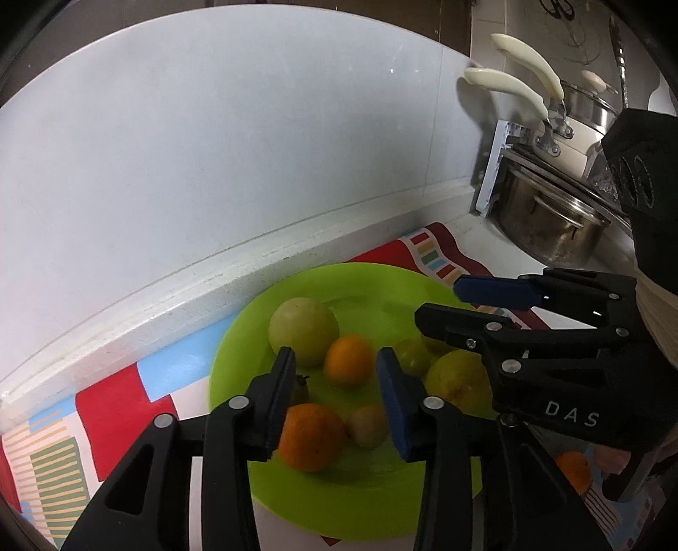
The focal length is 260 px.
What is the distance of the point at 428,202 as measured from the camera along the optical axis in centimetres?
29.8

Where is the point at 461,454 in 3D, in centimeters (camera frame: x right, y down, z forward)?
(3.3, 4.4, 5.2)

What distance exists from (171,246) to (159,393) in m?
0.114

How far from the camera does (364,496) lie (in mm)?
114

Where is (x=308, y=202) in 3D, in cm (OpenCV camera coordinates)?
(-2.3, -7.3, 21.5)

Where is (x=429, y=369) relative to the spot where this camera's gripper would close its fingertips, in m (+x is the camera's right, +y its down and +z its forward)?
(0.060, 0.017, 0.022)

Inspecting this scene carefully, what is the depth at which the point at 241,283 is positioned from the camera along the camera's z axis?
0.662 ft

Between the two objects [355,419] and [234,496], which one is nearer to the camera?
[234,496]

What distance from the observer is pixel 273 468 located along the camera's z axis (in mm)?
122

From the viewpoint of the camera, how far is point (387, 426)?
0.439 ft

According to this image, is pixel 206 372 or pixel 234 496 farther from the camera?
pixel 206 372

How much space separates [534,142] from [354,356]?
1.325 ft

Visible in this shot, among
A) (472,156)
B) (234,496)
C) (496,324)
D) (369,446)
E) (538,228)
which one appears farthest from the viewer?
(472,156)

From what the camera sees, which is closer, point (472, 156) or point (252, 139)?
point (252, 139)

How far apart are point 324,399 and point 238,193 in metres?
0.158

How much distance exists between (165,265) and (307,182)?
0.428ft

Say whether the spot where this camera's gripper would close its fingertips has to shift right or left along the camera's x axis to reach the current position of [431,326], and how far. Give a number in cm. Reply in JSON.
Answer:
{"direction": "right", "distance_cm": 5.0}

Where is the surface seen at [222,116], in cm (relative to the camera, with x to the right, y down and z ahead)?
(-7.2, -10.9, 12.8)

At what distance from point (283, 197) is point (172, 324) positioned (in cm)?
13.7

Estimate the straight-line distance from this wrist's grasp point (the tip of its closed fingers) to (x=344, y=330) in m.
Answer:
0.076

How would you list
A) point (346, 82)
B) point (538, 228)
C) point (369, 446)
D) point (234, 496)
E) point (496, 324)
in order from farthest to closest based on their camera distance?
1. point (538, 228)
2. point (346, 82)
3. point (369, 446)
4. point (496, 324)
5. point (234, 496)

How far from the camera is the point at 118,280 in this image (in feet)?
0.469

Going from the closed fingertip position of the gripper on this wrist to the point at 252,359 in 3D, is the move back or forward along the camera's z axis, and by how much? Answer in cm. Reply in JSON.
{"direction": "forward", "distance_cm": 4.4}

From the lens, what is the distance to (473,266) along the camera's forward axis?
0.270m

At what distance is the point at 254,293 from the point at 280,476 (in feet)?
0.477

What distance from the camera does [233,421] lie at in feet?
0.222

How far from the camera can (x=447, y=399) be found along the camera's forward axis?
0.127m
